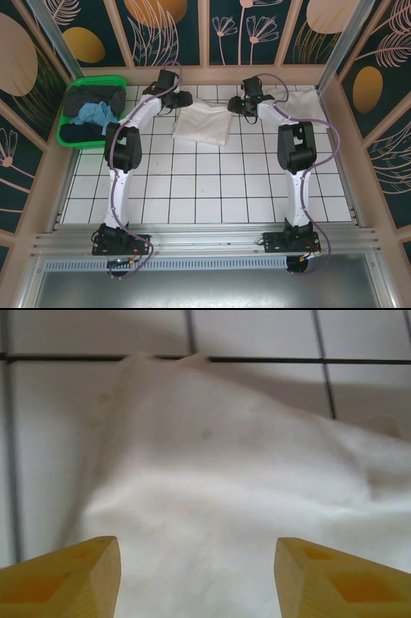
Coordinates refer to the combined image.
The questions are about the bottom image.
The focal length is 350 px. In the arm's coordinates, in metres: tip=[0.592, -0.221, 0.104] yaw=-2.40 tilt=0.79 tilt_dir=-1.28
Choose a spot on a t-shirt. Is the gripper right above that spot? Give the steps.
T-shirt: at (246, 496)
Where the gripper would land: (135, 536)
Offset right in the picture ≈ 0.049 m
Offset up in the picture ≈ 0.018 m
Picture right, in the arm's axes = (cos(yaw), sin(yaw)) = (cos(-2.40), sin(-2.40)) = (-0.737, -0.675)
Picture up, in the arm's axes = (-sin(yaw), cos(yaw)) = (0.675, -0.737)
Move = offset right × picture right + offset up × picture up = 0.049 × (-0.737, -0.675) + 0.018 × (0.675, -0.737) = (-0.024, -0.046) m
New position = tip + move = (0.592, -0.221) + (-0.024, -0.046) = (0.568, -0.267) m
Length of the move = √((-0.024)² + (-0.046)²) = 0.052 m
Lined up (within 0.02 m)? 0.052 ≥ 0.02, so no
